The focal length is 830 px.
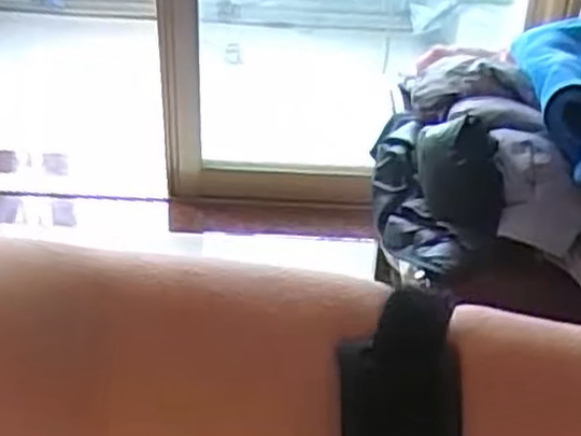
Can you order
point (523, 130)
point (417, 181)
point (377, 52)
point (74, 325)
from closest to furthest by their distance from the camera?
point (74, 325), point (523, 130), point (417, 181), point (377, 52)

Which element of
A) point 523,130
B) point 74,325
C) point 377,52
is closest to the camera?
point 74,325

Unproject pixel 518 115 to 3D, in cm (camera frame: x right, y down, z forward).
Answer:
(28.5, -12.8, 102.4)

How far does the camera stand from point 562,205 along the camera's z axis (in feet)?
3.200

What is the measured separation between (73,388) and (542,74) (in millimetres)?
888

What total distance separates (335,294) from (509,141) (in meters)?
0.781

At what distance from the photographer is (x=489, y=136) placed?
3.306 feet

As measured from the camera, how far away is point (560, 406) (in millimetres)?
253

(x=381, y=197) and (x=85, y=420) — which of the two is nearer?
(x=85, y=420)

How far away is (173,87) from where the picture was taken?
2.108 metres

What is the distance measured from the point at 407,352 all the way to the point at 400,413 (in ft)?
0.062

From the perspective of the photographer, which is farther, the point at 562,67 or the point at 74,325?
the point at 562,67

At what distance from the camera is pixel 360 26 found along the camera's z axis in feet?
7.174

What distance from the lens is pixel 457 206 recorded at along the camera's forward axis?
1048mm

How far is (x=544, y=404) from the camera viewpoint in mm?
253

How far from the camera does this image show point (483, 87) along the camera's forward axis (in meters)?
1.091

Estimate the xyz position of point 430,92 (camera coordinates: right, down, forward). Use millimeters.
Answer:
(200, -179, 1166)

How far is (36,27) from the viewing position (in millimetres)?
2507

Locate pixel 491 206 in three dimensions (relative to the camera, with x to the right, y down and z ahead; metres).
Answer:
(0.248, -0.015, 1.015)

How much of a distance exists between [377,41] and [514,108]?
1.252 m

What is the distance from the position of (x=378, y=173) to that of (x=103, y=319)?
0.979 metres

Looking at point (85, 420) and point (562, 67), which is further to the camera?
point (562, 67)

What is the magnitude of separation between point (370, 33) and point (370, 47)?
4.6 cm
